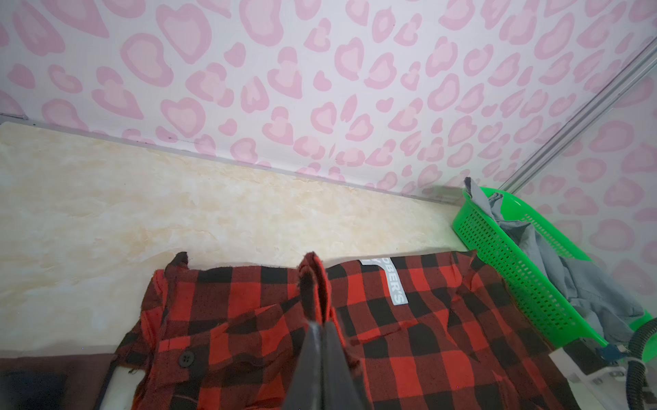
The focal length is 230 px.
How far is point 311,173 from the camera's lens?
569 millimetres

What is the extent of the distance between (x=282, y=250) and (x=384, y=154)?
353 mm

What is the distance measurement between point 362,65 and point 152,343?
0.493 metres

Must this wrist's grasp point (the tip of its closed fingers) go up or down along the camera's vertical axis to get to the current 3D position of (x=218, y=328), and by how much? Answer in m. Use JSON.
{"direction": "down", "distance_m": 0.067}

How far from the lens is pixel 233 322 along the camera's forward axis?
0.255 m

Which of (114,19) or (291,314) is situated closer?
(291,314)

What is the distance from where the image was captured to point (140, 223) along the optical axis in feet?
1.043

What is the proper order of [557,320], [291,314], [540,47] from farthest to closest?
[540,47] → [557,320] → [291,314]

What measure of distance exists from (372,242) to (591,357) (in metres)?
0.303

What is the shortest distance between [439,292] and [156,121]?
595 mm

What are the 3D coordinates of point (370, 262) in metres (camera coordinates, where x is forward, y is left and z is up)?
(0.384, -0.085, -0.090)

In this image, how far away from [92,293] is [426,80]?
611mm

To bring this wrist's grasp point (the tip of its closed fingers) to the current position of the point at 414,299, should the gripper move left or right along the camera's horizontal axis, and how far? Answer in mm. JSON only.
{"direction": "right", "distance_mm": 158}

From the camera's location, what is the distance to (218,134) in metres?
0.466

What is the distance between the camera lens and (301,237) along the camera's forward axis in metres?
0.402

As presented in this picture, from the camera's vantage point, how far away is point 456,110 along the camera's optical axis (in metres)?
0.529

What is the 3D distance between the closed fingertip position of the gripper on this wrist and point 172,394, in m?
0.182

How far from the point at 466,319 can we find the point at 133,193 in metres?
0.572

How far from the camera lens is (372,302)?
35.0 centimetres

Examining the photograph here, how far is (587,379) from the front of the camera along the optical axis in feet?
0.868

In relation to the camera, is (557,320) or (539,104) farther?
(539,104)

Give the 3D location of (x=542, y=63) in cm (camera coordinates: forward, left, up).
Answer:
(49.0, -47.6, 28.3)

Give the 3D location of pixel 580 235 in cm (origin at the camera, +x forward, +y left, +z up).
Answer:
(58.3, -66.2, -7.2)

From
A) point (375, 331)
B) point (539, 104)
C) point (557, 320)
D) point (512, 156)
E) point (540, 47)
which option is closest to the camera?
point (375, 331)

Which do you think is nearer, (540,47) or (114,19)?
(114,19)

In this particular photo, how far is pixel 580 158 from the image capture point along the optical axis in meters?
0.597

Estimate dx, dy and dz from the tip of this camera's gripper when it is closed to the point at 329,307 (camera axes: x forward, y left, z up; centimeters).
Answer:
(0.7, -0.5, 0.9)
